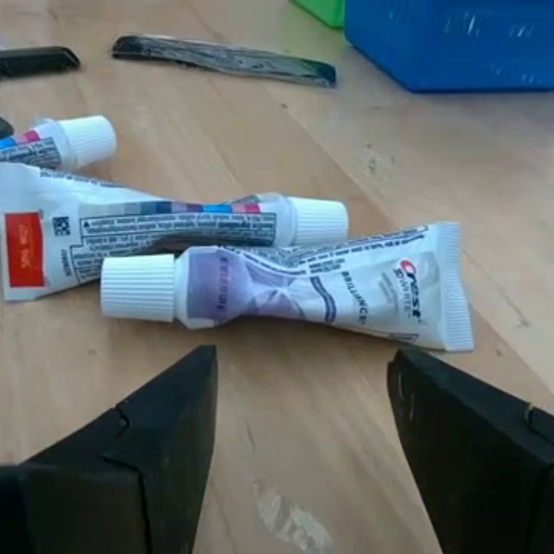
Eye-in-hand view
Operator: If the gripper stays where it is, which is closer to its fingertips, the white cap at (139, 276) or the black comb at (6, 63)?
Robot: The white cap.
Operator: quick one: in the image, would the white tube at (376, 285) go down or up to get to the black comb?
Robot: Up.
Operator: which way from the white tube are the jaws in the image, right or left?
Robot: Left.
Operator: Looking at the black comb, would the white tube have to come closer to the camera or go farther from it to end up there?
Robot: Farther.
